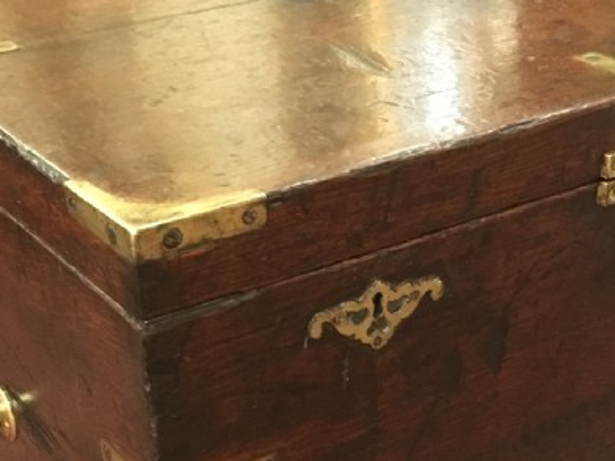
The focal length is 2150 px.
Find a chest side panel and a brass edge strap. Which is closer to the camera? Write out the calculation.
Chest side panel: at (55, 457), depth ≈ 129.2 cm
Brass edge strap: at (162, 220), depth ≈ 111.3 cm
Compare the depths: 111.3 < 129.2
Closer to the camera: brass edge strap
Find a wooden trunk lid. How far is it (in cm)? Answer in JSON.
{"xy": [352, 60], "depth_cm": 131.1}
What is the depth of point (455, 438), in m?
1.29
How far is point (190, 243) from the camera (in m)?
1.12
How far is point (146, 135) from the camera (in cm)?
120.5
